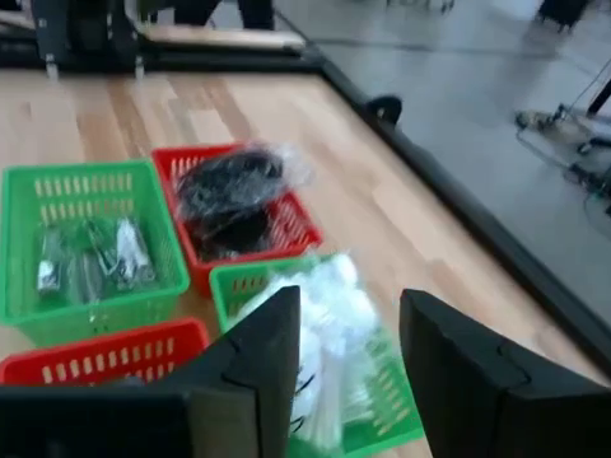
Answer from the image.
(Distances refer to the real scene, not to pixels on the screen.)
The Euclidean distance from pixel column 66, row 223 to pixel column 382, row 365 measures 0.30 m.
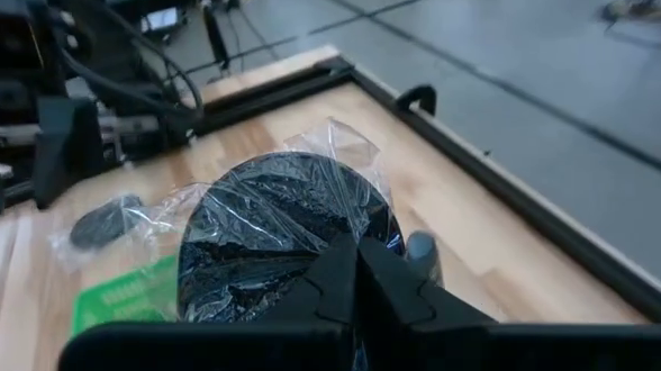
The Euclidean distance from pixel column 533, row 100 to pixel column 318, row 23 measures 2.07 m.
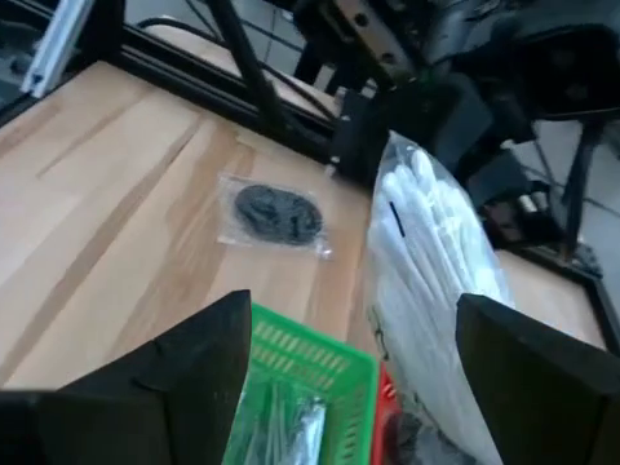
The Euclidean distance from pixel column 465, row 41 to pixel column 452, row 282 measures 0.12 m.
